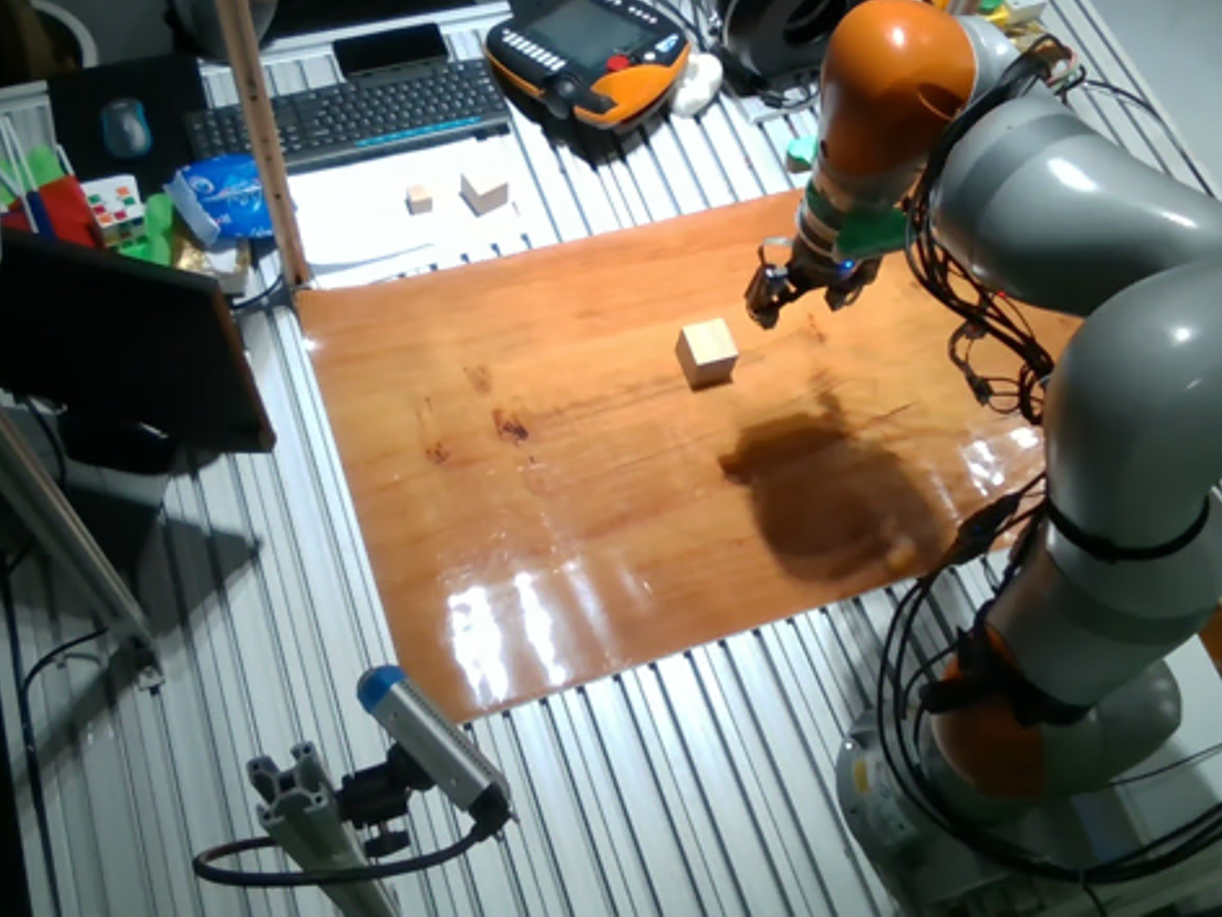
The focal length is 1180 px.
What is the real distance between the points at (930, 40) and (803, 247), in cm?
29.2
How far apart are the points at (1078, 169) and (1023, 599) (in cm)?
32.7
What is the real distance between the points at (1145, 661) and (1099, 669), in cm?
3.3
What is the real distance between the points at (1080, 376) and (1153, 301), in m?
0.06
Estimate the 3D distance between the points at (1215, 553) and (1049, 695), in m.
0.17
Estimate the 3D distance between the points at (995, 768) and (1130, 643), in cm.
16.4
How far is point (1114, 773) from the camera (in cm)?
96.0
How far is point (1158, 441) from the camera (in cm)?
70.7
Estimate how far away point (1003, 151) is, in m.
0.85
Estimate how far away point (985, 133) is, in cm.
86.8
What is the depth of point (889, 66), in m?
0.94
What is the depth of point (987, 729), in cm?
94.2
